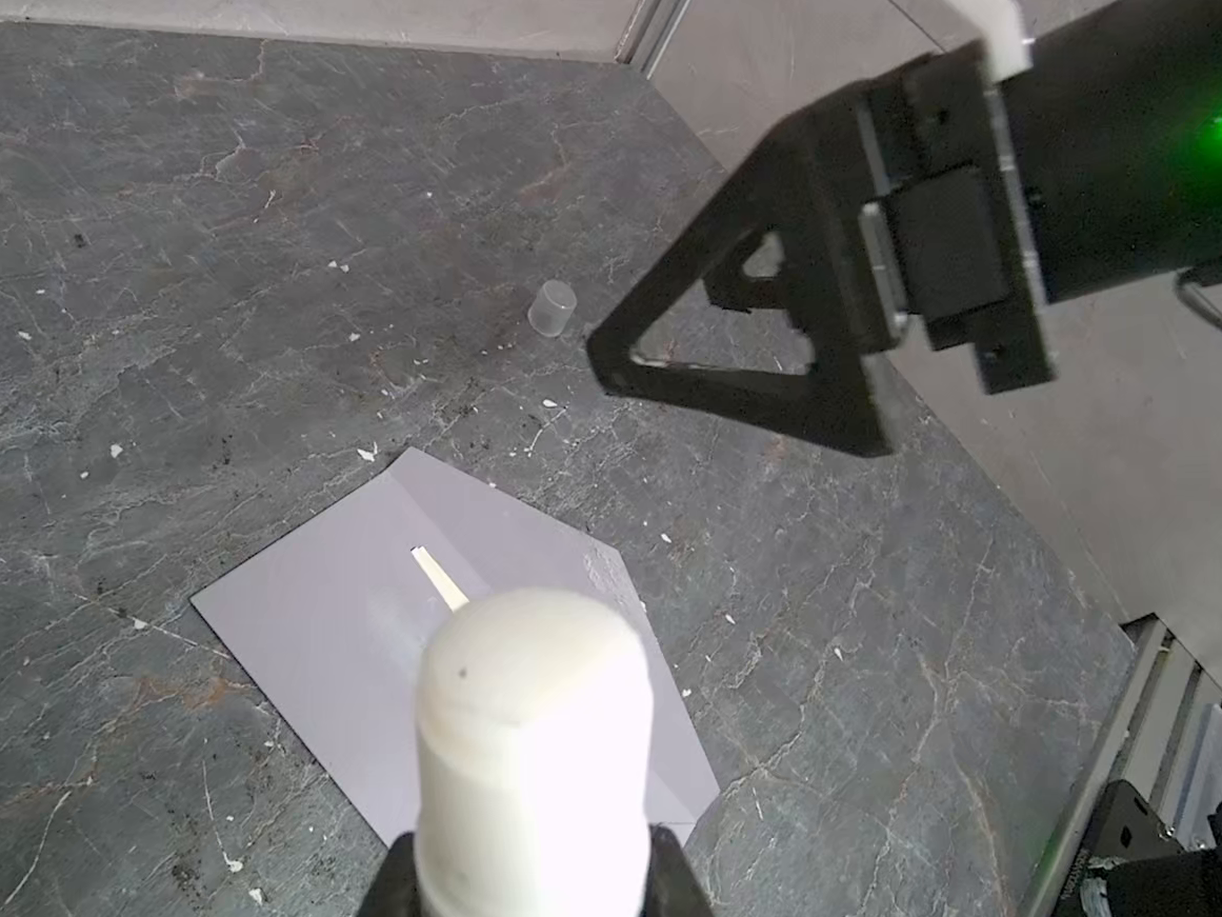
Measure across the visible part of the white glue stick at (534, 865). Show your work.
Real size ≈ 2.3 cm
Edges: (415, 864), (645, 867)
Apparent size = √((645 - 415)² + (867 - 864)²) = 230 px
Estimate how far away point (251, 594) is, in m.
0.302
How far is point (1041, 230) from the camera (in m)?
0.151
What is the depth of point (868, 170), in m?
0.131
